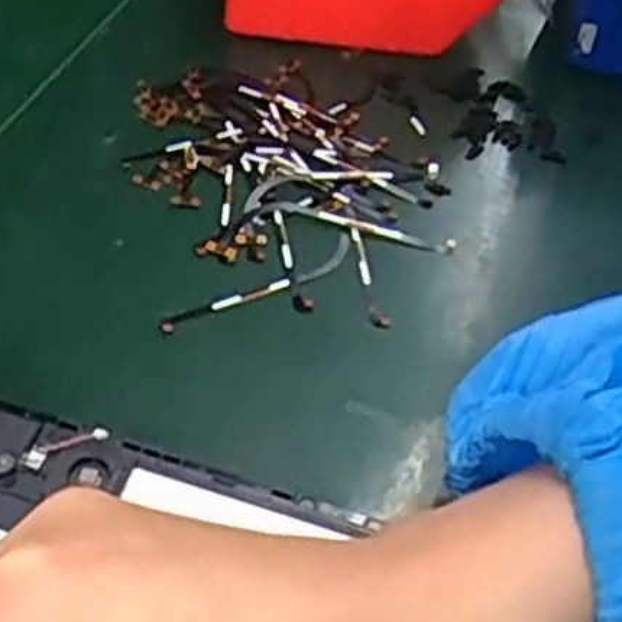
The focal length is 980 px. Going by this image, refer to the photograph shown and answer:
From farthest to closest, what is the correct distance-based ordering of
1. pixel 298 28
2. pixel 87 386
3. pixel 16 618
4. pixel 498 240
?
pixel 298 28, pixel 498 240, pixel 87 386, pixel 16 618

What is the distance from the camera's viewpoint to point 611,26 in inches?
16.45

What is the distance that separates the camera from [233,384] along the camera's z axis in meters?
0.31

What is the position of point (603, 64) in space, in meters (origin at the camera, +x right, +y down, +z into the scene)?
(0.130, -0.110, 0.433)

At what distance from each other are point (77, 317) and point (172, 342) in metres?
0.03

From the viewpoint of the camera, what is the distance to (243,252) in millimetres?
353

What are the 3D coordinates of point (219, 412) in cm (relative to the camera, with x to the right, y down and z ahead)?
(-2.9, 3.1, 30.5)

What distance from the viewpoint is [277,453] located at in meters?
0.30

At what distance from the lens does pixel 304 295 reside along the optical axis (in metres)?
0.34

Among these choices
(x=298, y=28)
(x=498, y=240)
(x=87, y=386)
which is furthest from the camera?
(x=298, y=28)

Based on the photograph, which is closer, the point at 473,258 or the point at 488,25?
the point at 473,258

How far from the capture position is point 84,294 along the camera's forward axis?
33.2cm

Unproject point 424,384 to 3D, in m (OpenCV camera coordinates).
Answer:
(0.037, 0.023, 0.320)

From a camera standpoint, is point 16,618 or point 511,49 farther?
point 511,49

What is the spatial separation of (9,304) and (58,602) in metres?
0.17

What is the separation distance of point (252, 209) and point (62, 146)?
8.0cm

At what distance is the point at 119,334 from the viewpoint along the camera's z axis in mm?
324

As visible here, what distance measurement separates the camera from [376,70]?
1.411 feet

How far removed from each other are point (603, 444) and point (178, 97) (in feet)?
0.84

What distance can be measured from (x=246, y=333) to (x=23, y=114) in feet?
0.46

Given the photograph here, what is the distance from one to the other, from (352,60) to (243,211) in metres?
0.11

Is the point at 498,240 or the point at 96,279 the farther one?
the point at 498,240

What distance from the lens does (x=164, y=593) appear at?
0.18 meters
